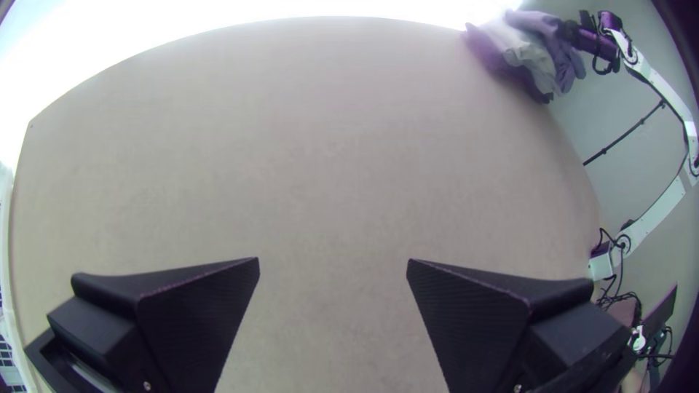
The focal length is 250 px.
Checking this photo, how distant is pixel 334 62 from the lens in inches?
12.11

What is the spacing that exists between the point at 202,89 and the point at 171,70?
2.83 inches

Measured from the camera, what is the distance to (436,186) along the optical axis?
0.860 ft

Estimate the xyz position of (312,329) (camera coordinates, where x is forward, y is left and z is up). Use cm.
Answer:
(18.2, 1.6, -10.2)

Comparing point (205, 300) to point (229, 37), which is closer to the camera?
point (205, 300)

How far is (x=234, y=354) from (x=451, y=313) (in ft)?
0.553

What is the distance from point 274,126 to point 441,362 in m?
0.242

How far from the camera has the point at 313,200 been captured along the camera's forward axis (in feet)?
0.735

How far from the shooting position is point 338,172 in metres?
0.241

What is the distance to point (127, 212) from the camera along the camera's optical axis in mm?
178

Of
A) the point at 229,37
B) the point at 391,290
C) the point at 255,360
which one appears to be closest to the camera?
the point at 255,360

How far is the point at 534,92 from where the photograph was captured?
1.453ft

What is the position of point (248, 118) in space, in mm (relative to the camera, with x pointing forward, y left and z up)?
(243, 87, 86)

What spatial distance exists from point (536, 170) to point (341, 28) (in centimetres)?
42.5

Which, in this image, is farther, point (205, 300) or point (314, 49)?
point (314, 49)

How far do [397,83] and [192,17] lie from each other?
0.389m

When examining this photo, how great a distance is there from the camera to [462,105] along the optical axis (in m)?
0.341

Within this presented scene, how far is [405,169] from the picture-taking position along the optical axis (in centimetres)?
26.1

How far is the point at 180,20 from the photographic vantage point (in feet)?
1.025

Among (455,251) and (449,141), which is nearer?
(455,251)

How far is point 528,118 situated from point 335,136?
18.48 inches

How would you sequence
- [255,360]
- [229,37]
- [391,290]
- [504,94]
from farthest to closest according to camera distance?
[504,94] → [229,37] → [391,290] → [255,360]

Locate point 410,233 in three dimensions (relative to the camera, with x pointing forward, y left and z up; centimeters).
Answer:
(23.3, -7.6, -3.1)
